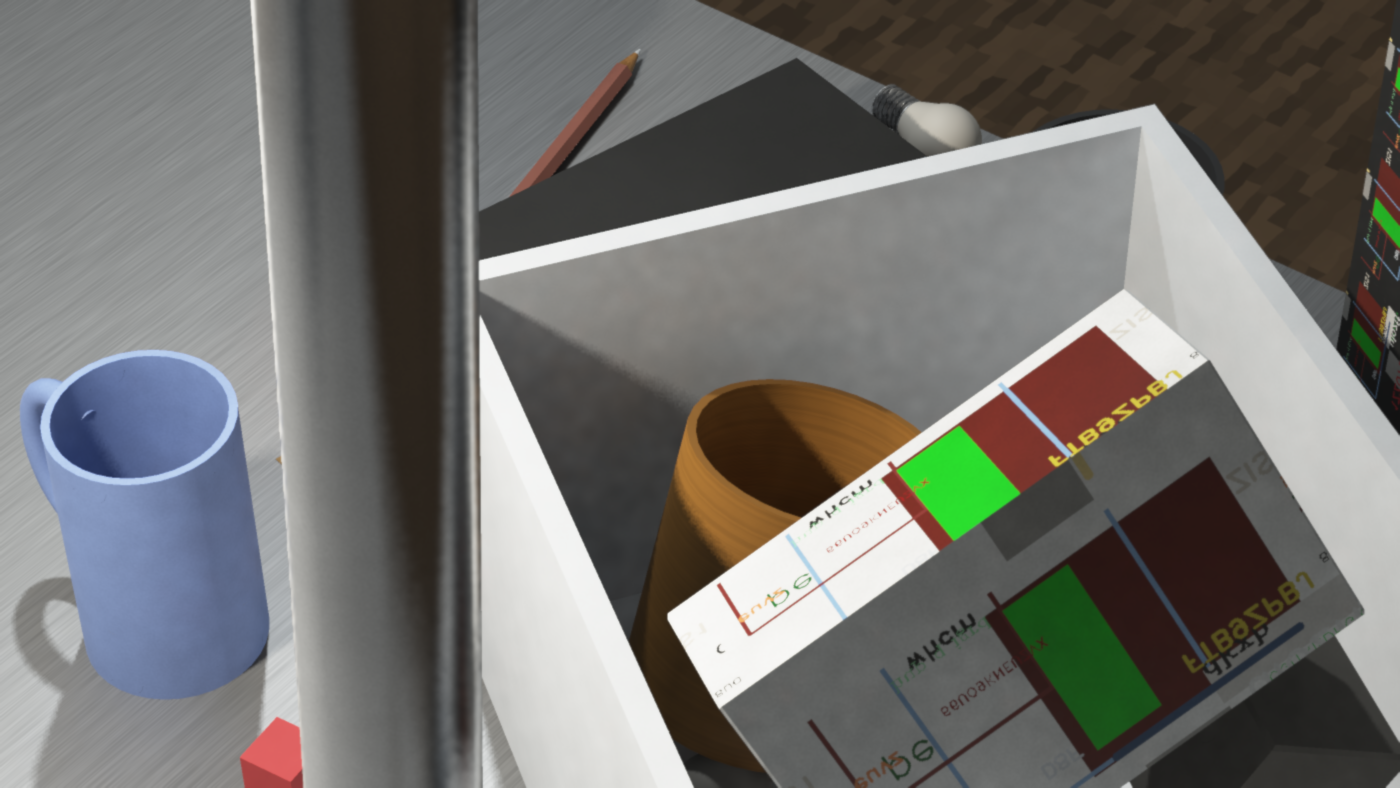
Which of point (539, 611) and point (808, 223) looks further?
point (808, 223)

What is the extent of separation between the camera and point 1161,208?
1.095m

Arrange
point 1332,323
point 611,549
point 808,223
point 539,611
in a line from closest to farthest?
point 539,611
point 808,223
point 611,549
point 1332,323

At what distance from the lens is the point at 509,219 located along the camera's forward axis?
125.2 cm

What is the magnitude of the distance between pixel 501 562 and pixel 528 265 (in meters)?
0.098

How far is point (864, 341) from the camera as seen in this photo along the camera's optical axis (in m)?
1.118

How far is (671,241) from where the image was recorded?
3.465 ft

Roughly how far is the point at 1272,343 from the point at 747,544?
0.599 feet

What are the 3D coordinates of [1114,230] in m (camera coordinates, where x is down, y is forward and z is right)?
(-0.058, 1.124, 0.146)

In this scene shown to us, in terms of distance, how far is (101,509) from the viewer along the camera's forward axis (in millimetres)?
1071

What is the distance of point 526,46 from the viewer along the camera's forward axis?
55.61 inches

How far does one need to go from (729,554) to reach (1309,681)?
19.5 centimetres

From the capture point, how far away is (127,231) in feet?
4.338

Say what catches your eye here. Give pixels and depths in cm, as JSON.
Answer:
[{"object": "mug", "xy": [157, 533], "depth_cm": 107.7}, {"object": "pencil", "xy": [580, 123], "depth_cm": 135.8}]

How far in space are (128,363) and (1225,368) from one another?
37.7cm

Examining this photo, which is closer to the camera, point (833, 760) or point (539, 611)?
point (833, 760)

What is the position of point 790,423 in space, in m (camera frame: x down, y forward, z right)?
(0.010, 1.090, 0.031)

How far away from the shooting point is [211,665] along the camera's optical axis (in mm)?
1128
